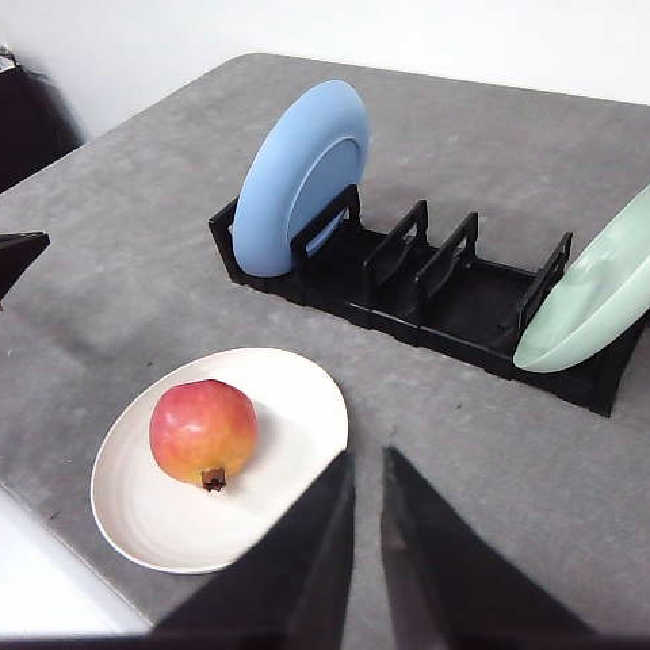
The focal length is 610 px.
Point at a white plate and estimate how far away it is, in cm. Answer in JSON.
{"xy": [172, 527], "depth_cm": 45.5}
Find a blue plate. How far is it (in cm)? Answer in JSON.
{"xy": [310, 155], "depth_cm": 51.3}
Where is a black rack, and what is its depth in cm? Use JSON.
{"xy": [455, 304], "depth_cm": 57.5}
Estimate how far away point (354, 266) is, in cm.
63.6
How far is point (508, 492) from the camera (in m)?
0.437
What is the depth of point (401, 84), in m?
0.934
